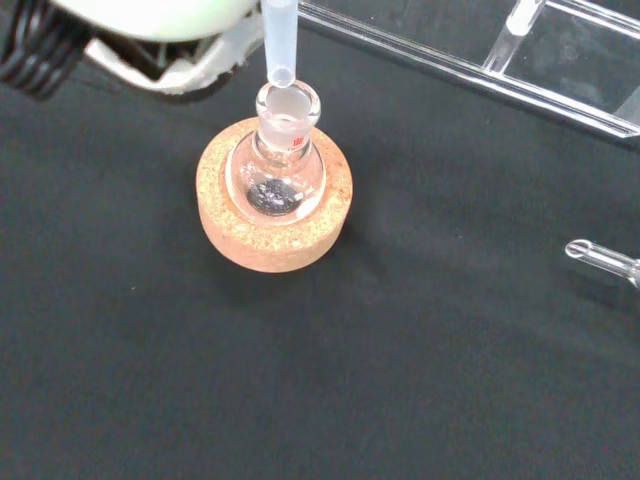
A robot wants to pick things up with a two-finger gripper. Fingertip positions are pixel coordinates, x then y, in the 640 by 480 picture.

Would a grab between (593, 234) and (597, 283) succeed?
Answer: Yes

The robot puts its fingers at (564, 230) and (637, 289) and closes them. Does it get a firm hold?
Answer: No

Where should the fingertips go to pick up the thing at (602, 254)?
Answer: [[591, 231], [592, 284]]

